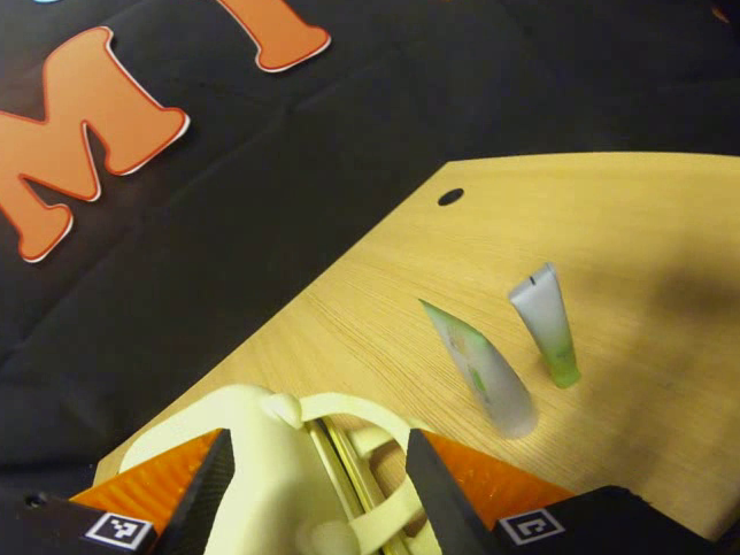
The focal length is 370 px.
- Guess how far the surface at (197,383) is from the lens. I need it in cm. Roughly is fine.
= 70
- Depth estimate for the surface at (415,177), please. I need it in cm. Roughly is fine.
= 83
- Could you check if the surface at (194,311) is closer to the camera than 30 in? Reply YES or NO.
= YES
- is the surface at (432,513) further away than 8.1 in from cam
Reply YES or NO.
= NO
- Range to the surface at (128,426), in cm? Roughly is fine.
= 65
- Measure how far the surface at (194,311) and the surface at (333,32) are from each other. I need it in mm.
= 714
